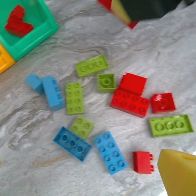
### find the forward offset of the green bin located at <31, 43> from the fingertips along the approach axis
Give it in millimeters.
~286 millimeters

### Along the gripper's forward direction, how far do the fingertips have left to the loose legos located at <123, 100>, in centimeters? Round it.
~19 centimeters

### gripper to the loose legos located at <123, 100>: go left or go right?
right

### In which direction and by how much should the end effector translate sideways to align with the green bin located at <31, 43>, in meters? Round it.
left 0.10 meters

